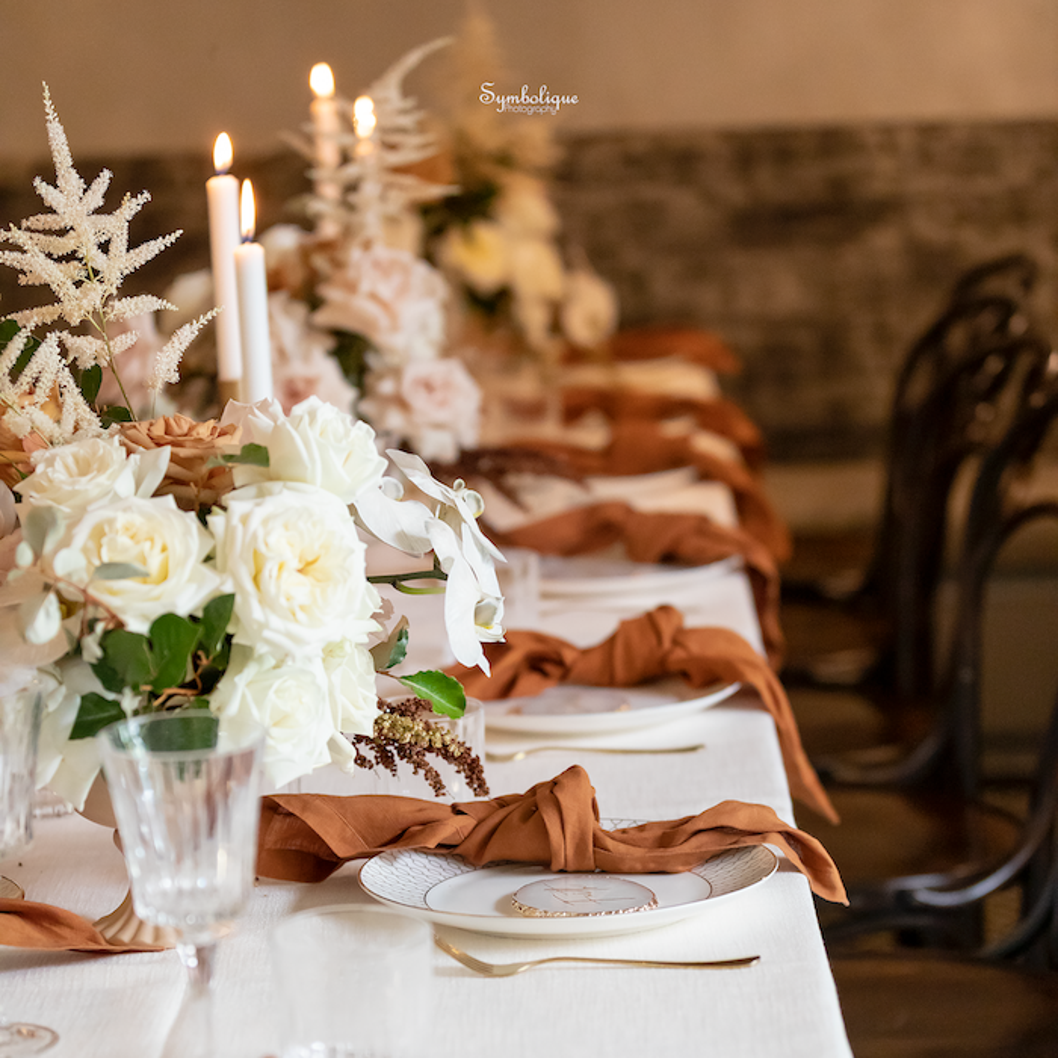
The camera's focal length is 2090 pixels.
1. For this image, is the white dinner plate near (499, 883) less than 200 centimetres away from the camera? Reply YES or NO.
YES
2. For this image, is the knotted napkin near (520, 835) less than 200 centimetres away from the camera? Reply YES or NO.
YES
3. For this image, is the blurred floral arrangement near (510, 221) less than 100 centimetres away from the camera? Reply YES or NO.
NO
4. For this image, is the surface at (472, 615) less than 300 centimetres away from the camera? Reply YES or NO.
YES
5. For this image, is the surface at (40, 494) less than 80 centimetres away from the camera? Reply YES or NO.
NO
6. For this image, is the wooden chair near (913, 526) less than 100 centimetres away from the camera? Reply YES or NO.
NO
